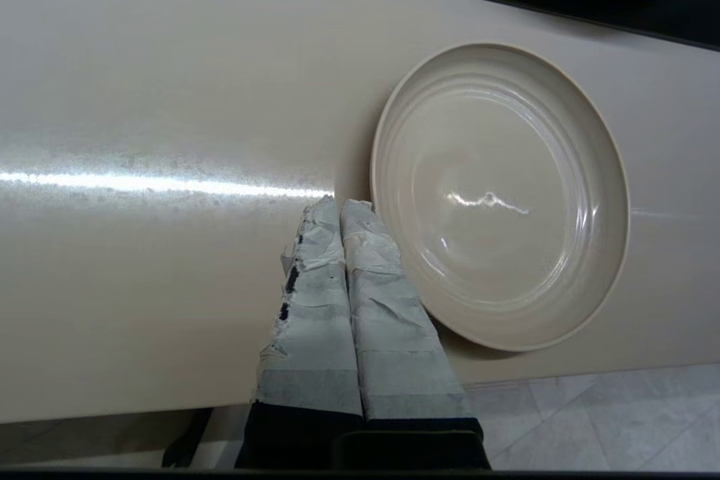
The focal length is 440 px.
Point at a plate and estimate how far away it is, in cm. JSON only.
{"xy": [499, 183], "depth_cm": 29.8}
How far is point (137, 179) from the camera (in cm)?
23.0
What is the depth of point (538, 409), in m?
1.260
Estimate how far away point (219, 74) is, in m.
0.248
